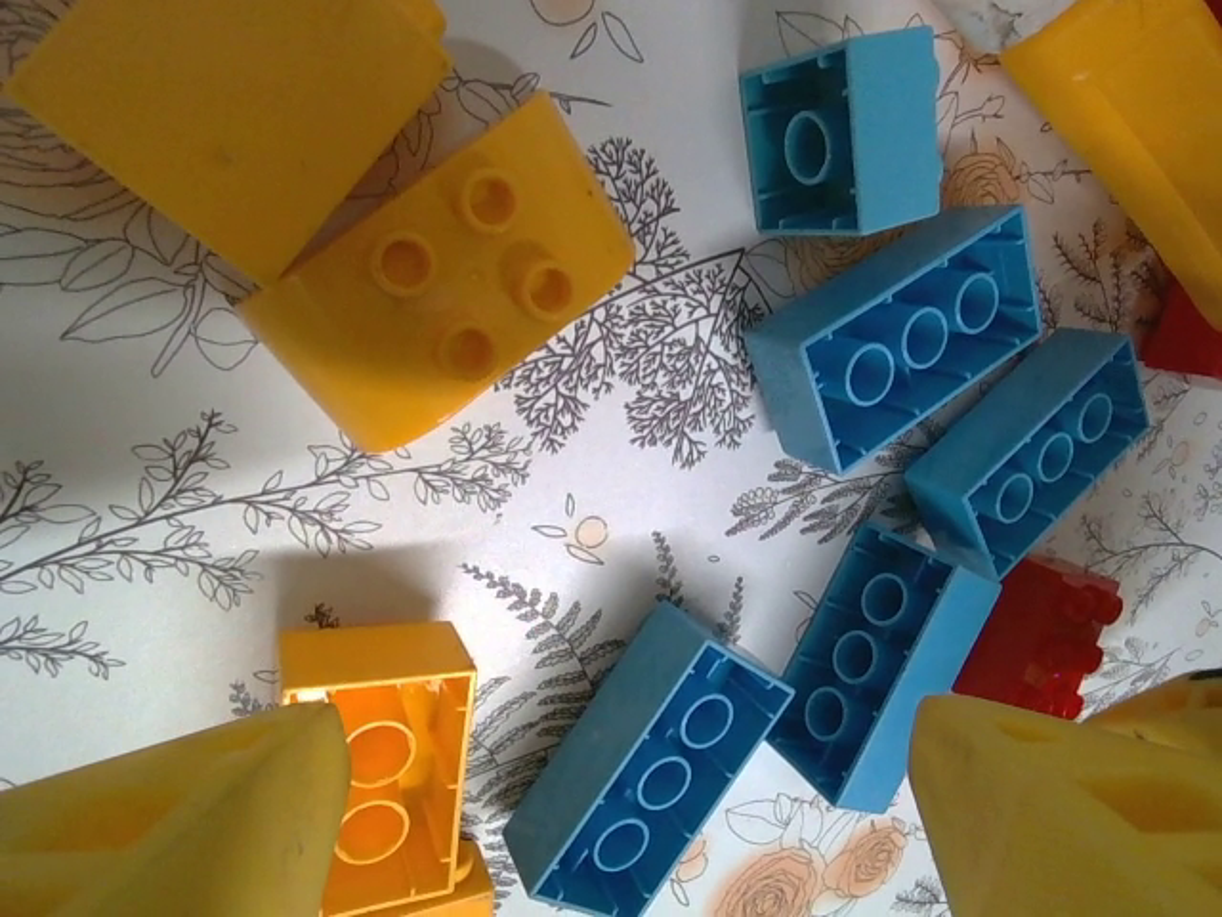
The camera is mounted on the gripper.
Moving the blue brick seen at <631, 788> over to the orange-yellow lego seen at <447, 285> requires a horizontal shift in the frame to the left.
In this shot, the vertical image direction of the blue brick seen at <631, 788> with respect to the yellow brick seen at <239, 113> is down.
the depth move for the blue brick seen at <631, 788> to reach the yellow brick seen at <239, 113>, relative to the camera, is closer
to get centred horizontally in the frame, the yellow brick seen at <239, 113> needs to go right.
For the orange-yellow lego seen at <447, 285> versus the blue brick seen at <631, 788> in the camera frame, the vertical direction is up.
